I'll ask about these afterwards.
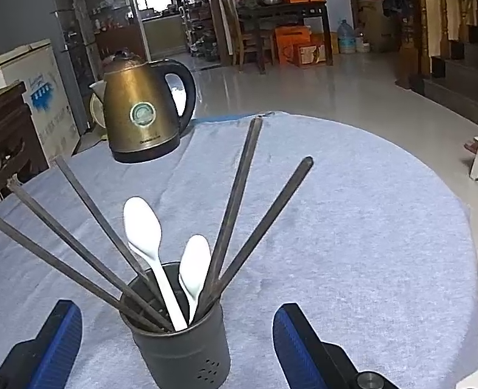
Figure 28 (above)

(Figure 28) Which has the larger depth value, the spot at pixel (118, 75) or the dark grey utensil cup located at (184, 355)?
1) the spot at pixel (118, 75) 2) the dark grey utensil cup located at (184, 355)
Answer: 1)
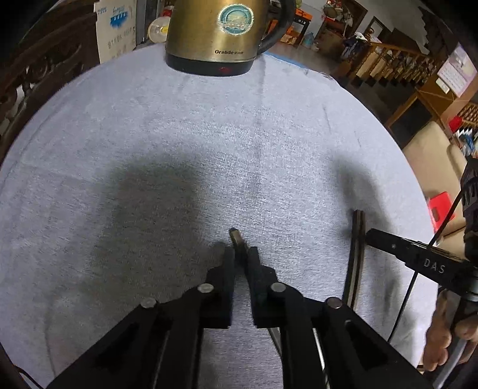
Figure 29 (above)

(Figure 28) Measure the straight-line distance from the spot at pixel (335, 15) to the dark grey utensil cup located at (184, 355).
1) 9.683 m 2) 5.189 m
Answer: 2)
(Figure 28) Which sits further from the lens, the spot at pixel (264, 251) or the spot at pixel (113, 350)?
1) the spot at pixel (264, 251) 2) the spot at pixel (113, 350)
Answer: 1)
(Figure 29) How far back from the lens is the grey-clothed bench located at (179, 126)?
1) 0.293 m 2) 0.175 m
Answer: 2)
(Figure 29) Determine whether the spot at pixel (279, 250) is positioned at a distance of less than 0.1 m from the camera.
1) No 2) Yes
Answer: 1)
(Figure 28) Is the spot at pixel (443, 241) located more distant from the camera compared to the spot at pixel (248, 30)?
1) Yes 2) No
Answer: 2)
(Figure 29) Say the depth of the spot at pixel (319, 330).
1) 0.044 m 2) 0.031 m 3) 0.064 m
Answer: 3)
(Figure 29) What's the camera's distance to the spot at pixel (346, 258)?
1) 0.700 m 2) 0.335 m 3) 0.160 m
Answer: 3)
